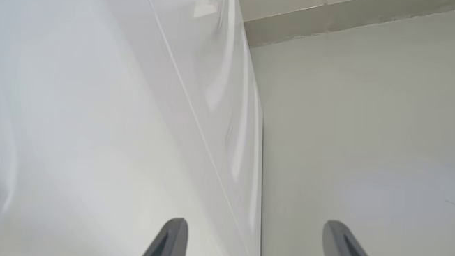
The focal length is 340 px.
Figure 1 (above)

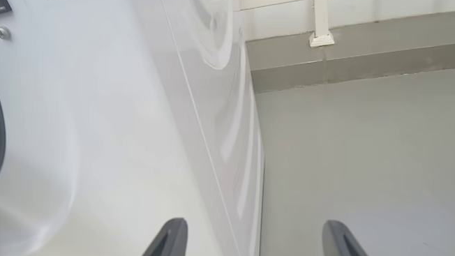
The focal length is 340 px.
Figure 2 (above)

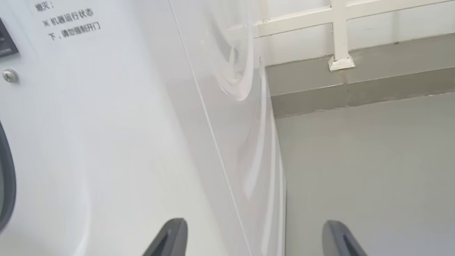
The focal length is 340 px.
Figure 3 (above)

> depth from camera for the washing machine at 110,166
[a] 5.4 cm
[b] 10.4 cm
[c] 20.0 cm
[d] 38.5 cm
c
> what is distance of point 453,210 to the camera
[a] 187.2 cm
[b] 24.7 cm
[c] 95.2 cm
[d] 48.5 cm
d
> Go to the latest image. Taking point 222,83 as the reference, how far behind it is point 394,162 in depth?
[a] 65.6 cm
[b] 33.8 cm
b
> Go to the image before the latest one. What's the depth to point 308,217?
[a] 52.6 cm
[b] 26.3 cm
a
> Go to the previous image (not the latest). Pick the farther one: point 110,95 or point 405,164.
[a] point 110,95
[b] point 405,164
b
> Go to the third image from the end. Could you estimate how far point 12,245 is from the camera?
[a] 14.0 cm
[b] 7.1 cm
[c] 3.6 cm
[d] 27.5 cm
d
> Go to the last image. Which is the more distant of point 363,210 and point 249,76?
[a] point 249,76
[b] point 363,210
b
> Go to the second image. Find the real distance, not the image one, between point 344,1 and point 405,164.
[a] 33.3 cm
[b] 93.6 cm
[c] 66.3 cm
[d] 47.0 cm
d
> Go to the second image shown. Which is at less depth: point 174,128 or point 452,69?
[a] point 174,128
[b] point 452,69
a
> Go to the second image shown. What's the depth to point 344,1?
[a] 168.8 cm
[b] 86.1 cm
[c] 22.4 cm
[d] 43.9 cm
b
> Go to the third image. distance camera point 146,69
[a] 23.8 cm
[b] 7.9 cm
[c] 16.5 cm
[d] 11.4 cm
c
